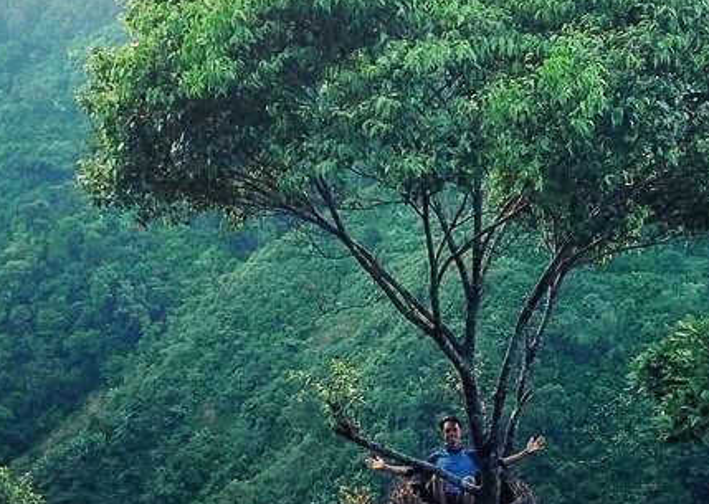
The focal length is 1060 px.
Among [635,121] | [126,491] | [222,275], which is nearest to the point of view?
[635,121]

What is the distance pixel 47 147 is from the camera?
37085mm

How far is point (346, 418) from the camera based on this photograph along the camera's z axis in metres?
5.89

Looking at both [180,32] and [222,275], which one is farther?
[222,275]

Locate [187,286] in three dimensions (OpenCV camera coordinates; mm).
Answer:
(-4832, 1000, 31047)

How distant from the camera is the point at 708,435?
22.1 feet

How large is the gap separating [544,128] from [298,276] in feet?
74.6

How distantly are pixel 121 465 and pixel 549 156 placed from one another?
71.0ft

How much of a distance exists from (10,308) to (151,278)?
406 centimetres

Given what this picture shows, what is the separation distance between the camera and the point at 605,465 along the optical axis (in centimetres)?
1949

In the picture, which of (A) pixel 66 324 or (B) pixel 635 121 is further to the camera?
(A) pixel 66 324

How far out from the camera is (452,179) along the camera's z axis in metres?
5.88

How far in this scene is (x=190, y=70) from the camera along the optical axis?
568 centimetres

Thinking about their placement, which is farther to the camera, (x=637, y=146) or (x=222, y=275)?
(x=222, y=275)

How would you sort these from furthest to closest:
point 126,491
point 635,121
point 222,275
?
point 222,275, point 126,491, point 635,121

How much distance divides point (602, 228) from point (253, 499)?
16.6 meters

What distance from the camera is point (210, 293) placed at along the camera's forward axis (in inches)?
1174

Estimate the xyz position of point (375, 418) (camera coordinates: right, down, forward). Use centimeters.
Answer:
(44, 334, 2135)

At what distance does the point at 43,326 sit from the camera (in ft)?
102

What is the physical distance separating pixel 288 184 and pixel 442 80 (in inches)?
41.0

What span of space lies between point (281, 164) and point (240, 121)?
36cm

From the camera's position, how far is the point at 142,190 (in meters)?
6.73

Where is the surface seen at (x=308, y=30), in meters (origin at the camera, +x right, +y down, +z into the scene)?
(-0.26, -1.26, 6.01)
